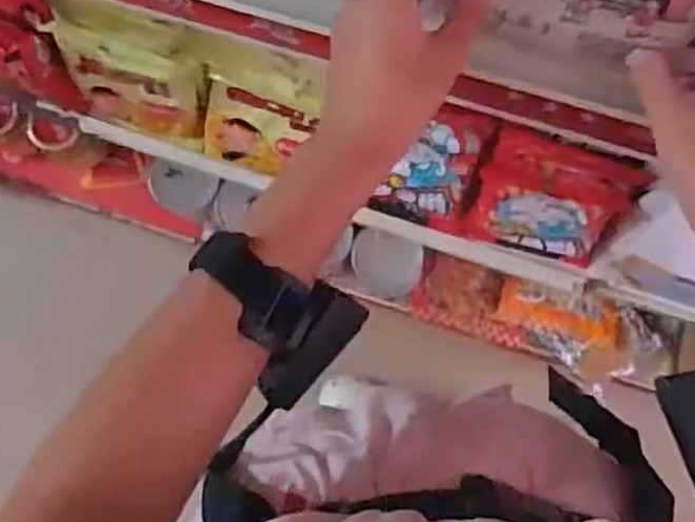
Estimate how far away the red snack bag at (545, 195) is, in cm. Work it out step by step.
Edges: (479, 169), (628, 214)
Real span ≈ 14.9 cm
Span in the image = √((628 - 479)² + (214 - 169)²) = 156 px
Focal length ≈ 750 px
Depth = focal length × real span / span in the image = 750 × 14.9 / 156 = 71.6 cm
